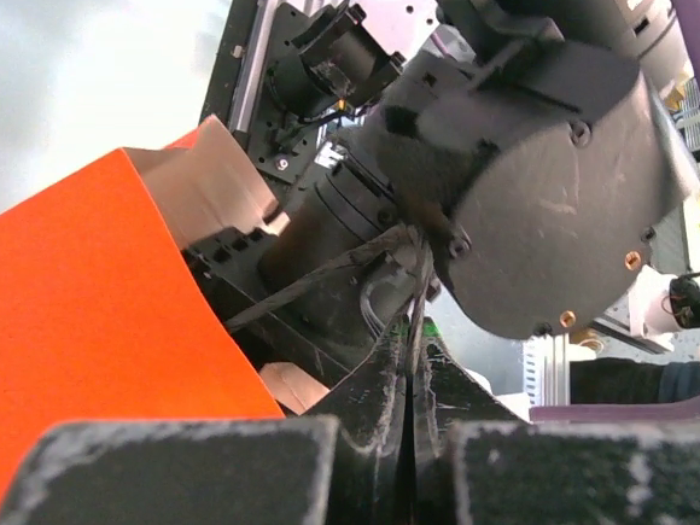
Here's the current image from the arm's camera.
Say the depth of the point at (240, 250).
~8.5 in.

What's the depth to the point at (507, 106)?
~5.2 in.

Quick one: depth of the point at (320, 44)?
~17.1 in.

Calculate the distance from the point at (631, 205) to the point at (507, 106).
~1.6 in.

the point at (3, 187) or the point at (631, 205) nearer to camera
The point at (631, 205).

Work out how far the point at (33, 186) is from the camera's viewpoint.
~15.6 in.

How far into the scene is the point at (145, 274), counting from the camera?
~7.2 in.

